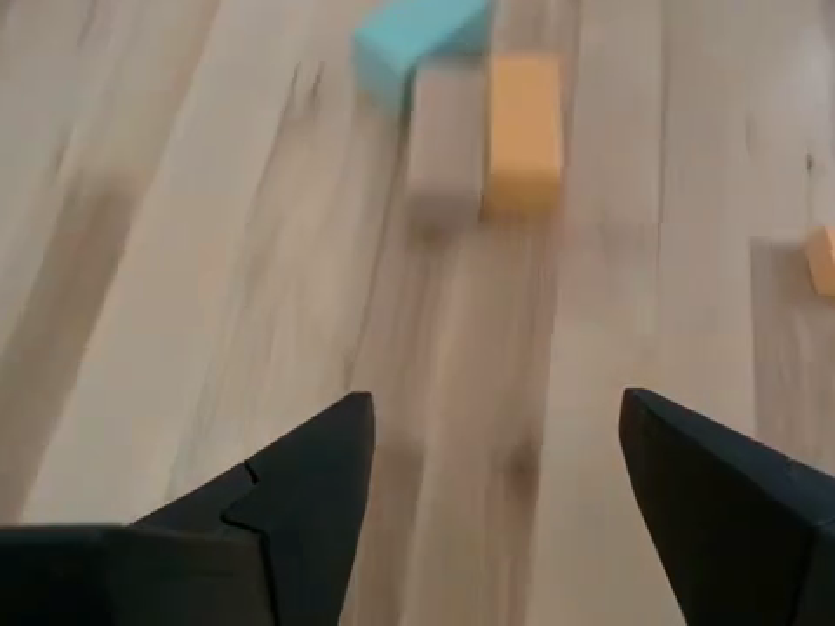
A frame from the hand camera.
1. How far should the hand move laterally to line up with the pale wood block at (447, 115)? Give it in cm. Count right as positive.
-0.9
2. how should the end effector move to reach the light blue block at (416, 32), relative to itself
Give it in cm. Positive means right and down and forward.
[-2.2, -8.9, 16.8]
3. Depth estimate for the pale wood block at (447, 115), please. Give it in cm.
23.2
4. What's the end-effector-frame vertical offset between the gripper's line and the pale wood block at (447, 115)? Give it in cm. Use signs: + is down.
-5.5
